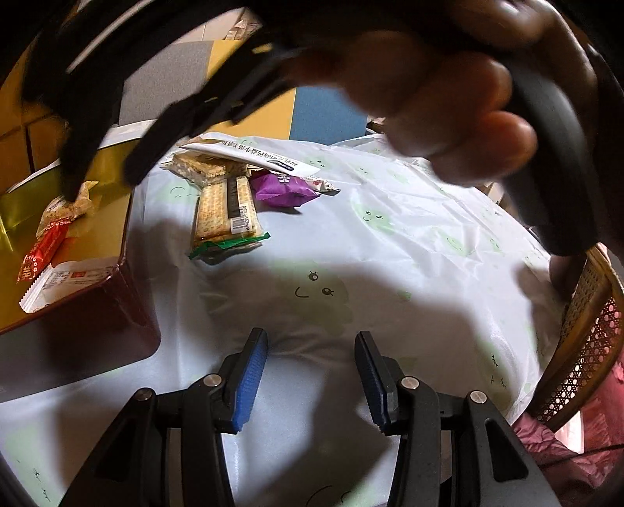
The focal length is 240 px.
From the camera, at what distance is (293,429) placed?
0.298 feet

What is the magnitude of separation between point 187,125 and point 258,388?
130 mm

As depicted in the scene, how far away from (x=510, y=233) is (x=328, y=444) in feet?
1.957

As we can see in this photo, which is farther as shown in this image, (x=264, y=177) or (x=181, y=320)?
(x=264, y=177)

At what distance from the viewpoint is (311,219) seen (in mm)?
221

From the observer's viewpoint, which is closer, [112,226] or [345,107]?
[112,226]

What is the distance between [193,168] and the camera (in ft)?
0.747

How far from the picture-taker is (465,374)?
5.01 inches

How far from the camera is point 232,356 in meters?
0.094

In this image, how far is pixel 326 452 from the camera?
85mm

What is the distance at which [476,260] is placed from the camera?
25.2 centimetres

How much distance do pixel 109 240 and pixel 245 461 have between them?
0.633 feet

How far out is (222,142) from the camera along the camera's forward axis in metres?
0.238

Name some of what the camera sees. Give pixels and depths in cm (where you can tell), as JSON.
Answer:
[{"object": "cracker pack", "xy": [226, 211], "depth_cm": 17.7}, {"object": "wicker chair", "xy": [584, 343]}, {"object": "long white packet", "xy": [254, 156], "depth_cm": 22.4}, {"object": "tray", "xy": [101, 234]}, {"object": "purple packet", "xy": [284, 187], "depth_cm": 20.1}]

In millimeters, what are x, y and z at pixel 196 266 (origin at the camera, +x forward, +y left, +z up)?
(146, 75, 4)

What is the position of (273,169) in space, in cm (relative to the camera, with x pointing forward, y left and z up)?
(21.7, 3.5, 10.0)

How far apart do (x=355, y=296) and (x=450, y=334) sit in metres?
0.079

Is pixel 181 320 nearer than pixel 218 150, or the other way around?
pixel 181 320
